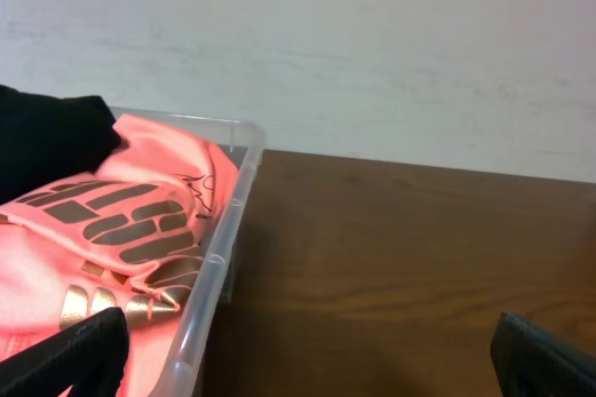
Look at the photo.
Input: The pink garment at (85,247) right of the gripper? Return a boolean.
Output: False
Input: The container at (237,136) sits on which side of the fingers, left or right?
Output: Left, that's it.
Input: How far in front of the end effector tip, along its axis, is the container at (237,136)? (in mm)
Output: Approx. 252mm.
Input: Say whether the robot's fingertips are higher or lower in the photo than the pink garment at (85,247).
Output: The robot's fingertips are lower in the photo.
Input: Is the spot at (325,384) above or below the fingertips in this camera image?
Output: In the camera image, the spot at (325,384) is below the fingertips.
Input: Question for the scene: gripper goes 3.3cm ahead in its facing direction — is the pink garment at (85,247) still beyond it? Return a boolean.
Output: True
